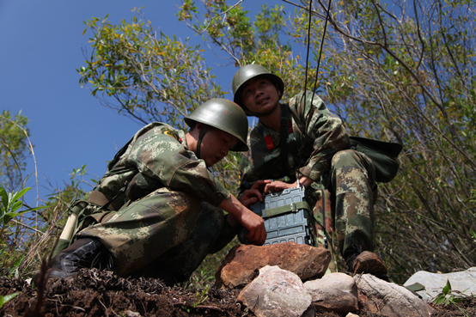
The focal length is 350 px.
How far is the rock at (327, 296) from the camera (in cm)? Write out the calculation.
Edges: (303, 286), (356, 286)
Real span: about 27.8 cm
Apparent span = 356 - 303 = 53 px
Depth = focal length * real span / apparent span = 350 * 27.8 / 53 = 183.6 cm
